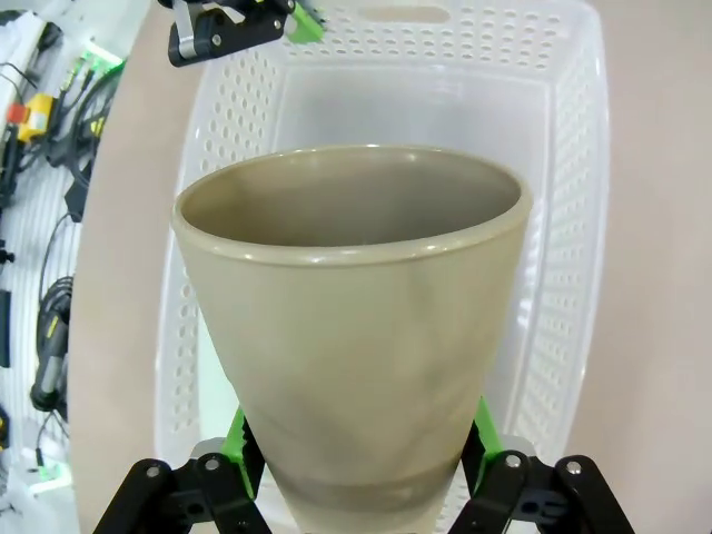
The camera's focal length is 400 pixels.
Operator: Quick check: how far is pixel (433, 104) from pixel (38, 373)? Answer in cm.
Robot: I get 63.3 cm.
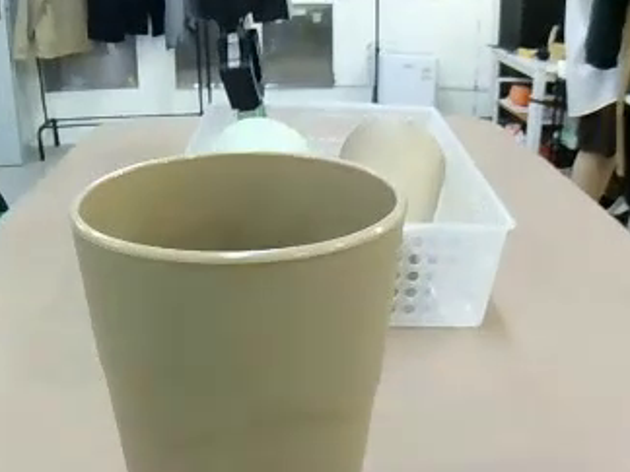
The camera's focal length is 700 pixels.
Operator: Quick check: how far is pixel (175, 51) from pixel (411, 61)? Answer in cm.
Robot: I get 138.8 cm.
